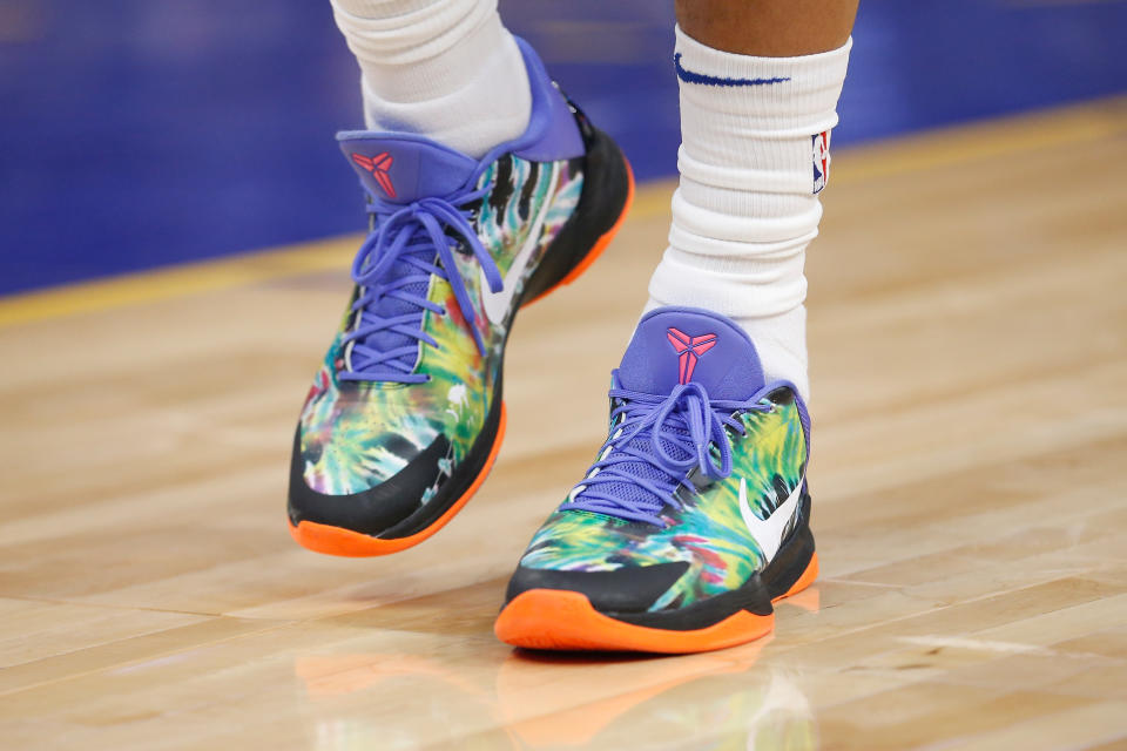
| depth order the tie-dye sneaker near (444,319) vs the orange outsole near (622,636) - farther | The tie-dye sneaker. |
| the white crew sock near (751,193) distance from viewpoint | 1.3 m. |
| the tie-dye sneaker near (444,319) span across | 0.1 m. |
